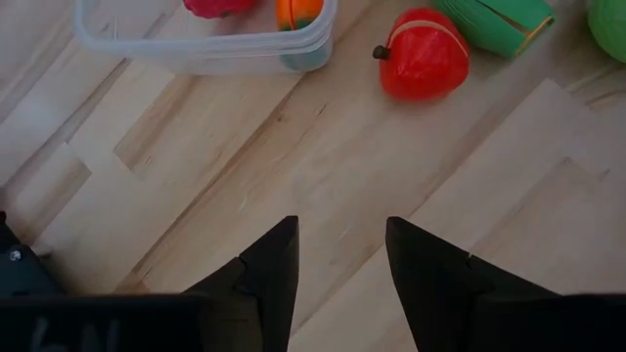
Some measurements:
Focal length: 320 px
Prompt: Not the pixel distance, the real one: how far is the tupperware seen at [204, 44] from the spot at [525, 145]? [cm] Answer in a sentence.
Response: The estimated distance from the spot at [525, 145] to the tupperware seen at [204, 44] is 23.0 cm.

Prompt: Which is farther from the spot the photo was taken from, the spot at [440, 136] or the tupperware seen at [204, 44]? Answer in a sentence.
Response: Of the spot at [440, 136] and the tupperware seen at [204, 44], the one farther from the camera is the spot at [440, 136].

Prompt: please estimate depth for the spot at [234, 102]
[cm] Answer in a sentence.
Response: The distance from the camera to the spot at [234, 102] comes out to 27.3 cm.

Prompt: how far is it the spot at [393, 137] to the spot at [234, 102]
[cm] Answer in a sentence.
Response: The distance of the spot at [393, 137] from the spot at [234, 102] is about 13.8 cm.

